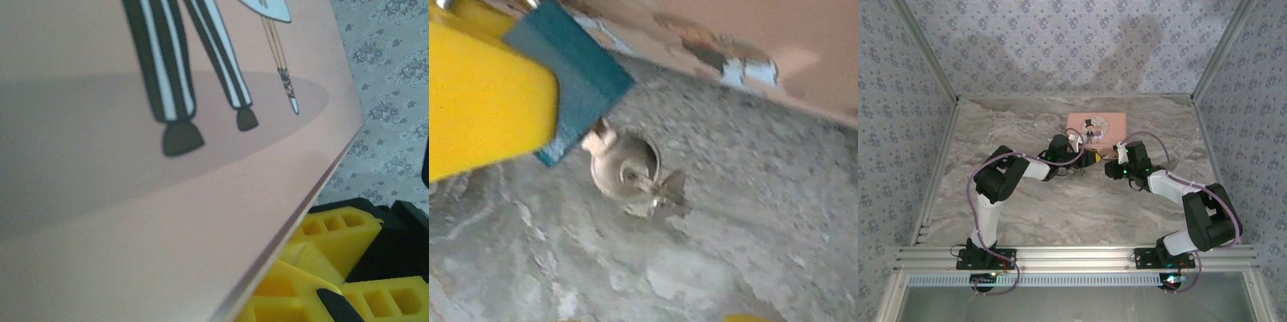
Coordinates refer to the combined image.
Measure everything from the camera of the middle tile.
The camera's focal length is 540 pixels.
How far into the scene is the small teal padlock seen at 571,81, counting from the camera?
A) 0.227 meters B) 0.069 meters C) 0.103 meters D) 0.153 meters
C
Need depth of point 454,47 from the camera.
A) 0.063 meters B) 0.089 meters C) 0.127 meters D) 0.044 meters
B
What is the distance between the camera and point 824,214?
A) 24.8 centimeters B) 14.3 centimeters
B
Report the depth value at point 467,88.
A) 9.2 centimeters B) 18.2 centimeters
A
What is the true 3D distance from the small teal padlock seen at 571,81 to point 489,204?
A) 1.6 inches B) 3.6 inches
B
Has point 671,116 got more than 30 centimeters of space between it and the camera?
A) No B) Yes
A
